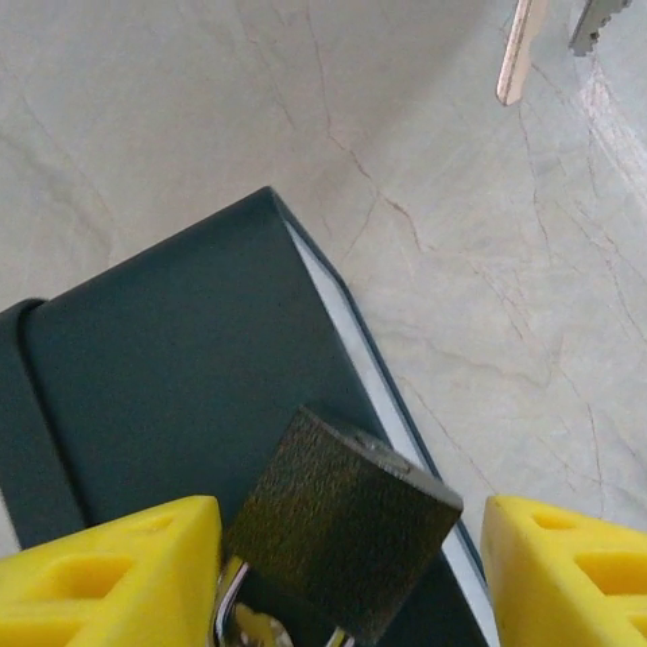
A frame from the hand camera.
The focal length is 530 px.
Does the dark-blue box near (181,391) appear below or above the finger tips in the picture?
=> Above
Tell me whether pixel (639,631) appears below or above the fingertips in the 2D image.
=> Below
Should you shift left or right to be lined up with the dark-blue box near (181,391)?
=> Left
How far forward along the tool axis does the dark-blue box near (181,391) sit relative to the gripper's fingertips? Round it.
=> Approximately 2 centimetres
